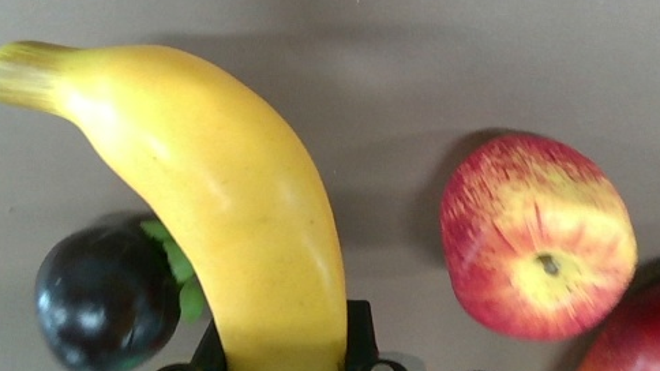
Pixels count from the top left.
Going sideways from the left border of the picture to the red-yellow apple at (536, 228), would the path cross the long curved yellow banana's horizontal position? yes
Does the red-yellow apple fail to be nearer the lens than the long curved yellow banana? yes
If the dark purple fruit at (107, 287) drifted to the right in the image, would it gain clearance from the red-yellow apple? no
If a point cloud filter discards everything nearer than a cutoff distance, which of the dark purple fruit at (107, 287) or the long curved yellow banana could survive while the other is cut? the dark purple fruit
